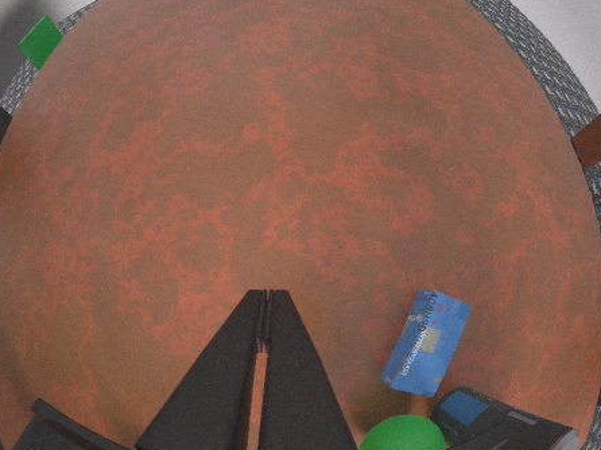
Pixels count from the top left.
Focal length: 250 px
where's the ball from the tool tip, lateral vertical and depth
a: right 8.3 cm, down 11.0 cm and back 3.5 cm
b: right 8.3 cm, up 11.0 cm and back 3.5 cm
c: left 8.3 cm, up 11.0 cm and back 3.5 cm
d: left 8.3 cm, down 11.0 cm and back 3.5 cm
a: right 8.3 cm, down 11.0 cm and back 3.5 cm
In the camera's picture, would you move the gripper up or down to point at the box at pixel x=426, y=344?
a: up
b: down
b: down
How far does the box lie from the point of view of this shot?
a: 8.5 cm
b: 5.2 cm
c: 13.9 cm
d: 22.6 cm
c: 13.9 cm
